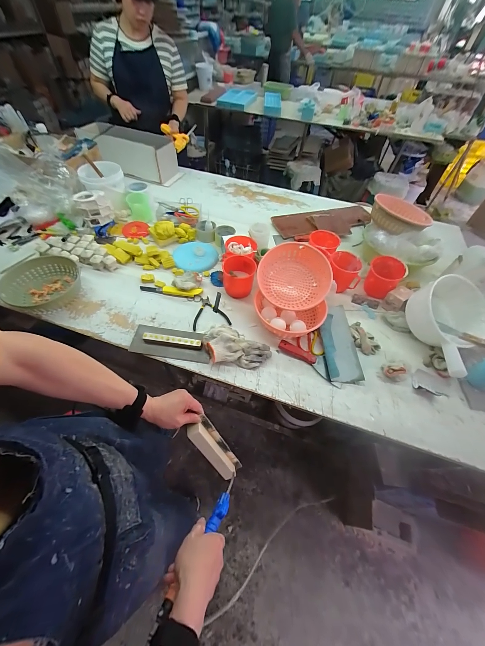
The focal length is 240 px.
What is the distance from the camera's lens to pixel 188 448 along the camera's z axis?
1.30 metres

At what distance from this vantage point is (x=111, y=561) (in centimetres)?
37.8

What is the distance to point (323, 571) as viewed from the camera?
3.468 ft

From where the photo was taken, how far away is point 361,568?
42.64 inches

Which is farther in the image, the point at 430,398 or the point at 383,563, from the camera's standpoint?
the point at 383,563

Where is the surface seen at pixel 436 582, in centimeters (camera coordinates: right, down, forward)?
(85.6, 114.8, 107.5)

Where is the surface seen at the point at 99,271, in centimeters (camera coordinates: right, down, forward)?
(-56.3, -20.0, 95.0)

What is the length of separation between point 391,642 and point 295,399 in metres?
1.16

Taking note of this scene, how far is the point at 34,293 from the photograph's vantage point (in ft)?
2.77

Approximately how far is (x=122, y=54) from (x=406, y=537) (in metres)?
2.80

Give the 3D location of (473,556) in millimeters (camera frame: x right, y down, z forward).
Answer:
(955, 966, 1007)

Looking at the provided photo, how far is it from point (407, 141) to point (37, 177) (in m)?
2.71

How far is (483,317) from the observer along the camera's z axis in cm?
76.0

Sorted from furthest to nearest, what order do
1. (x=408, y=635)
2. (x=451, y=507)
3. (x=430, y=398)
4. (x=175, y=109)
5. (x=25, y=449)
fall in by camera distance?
1. (x=175, y=109)
2. (x=408, y=635)
3. (x=451, y=507)
4. (x=430, y=398)
5. (x=25, y=449)

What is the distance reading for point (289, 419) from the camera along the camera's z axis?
3.976 feet

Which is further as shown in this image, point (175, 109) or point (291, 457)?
point (175, 109)

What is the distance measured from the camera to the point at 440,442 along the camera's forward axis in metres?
0.64

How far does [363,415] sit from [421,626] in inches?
45.07

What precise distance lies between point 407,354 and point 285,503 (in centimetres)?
94.0

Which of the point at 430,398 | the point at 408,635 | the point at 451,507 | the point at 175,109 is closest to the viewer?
the point at 430,398

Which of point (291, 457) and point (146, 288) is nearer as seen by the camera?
point (146, 288)

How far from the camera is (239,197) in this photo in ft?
4.51

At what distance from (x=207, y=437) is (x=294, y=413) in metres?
0.74
